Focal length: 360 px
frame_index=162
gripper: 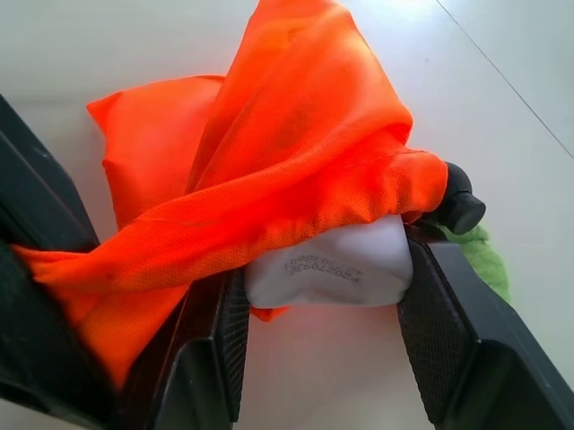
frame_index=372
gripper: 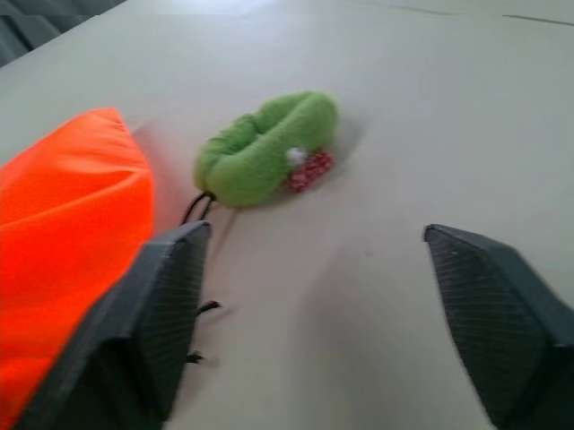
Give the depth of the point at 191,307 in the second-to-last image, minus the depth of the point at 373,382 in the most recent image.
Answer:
-0.034 m
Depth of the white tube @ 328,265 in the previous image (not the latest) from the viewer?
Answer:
0.072 m
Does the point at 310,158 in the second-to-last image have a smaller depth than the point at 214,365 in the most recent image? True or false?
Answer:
True
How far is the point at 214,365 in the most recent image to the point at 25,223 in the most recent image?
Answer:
0.103 m
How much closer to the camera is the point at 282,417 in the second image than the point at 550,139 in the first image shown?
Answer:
0.150 m
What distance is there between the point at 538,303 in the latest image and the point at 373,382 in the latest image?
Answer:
0.051 m
